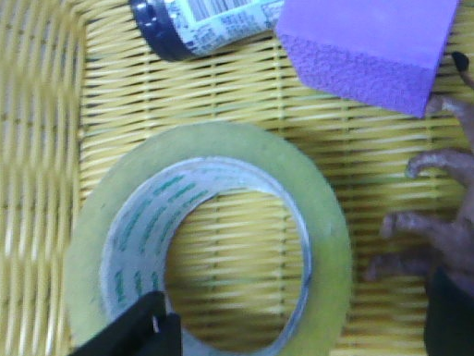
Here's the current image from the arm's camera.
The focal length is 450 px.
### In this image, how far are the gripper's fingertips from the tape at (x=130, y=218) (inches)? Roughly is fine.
~4 inches

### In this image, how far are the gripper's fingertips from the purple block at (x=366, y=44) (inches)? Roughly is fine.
~4 inches

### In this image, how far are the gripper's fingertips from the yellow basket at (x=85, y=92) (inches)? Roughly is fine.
~8 inches

